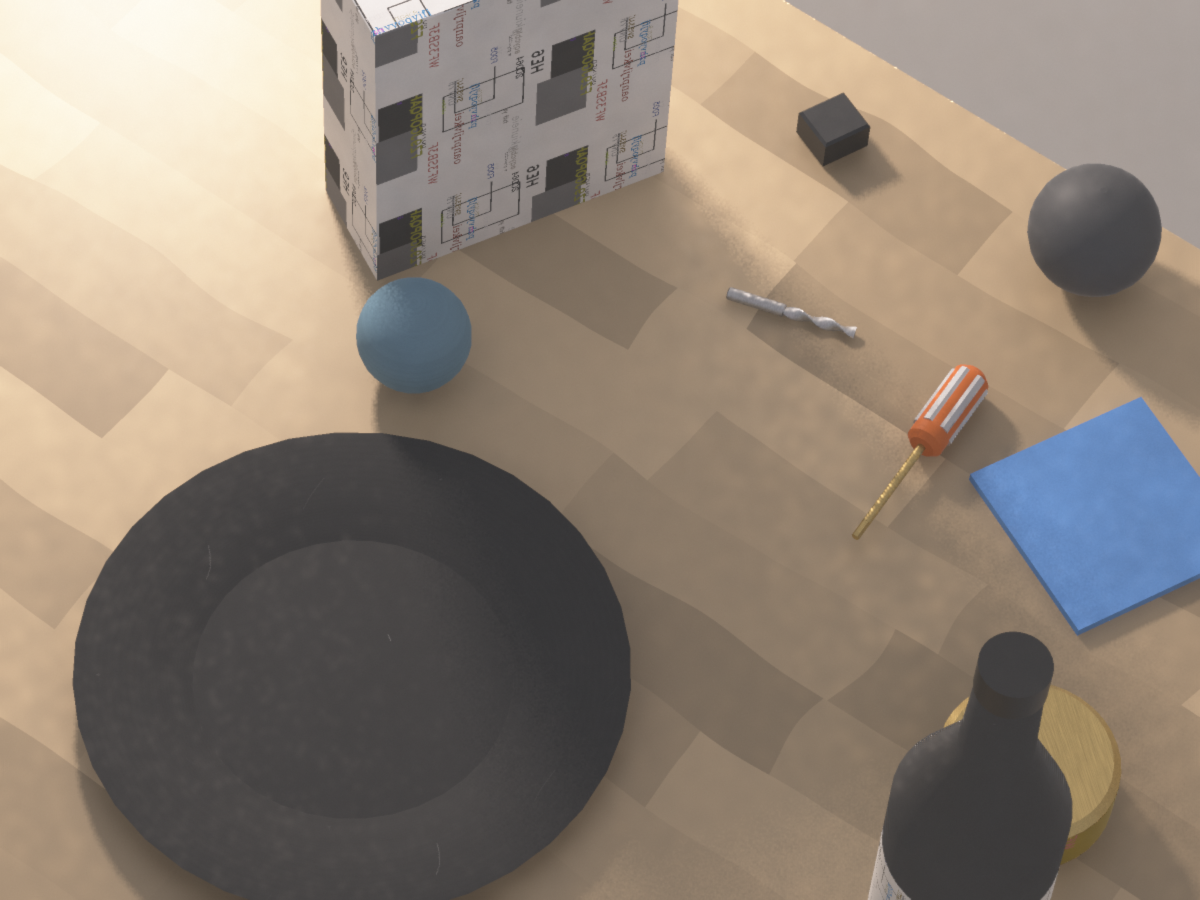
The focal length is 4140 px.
Prompt: The tile located at (1101, 513) is how far from the block located at (833, 129)? In metres, please.
Response: 0.25 meters.

Prompt: The surface at (662, 482) is how far from the ball located at (1094, 230)? In metres, please.
Response: 0.25 meters.

Prompt: The surface at (913, 68) is how far from the surface at (475, 126)? In metres, please.
Response: 0.64 meters.

Prompt: The surface at (583, 171) is how far from the surface at (343, 787)? In metres, please.
Response: 0.36 meters.

Prompt: The surface at (1103, 247) is how far from the surface at (1171, 218)? In metres, please.
Response: 0.50 meters.

Prompt: Depth estimate for the block located at (833, 129), please. In metres, please.
Response: 2.11 meters.

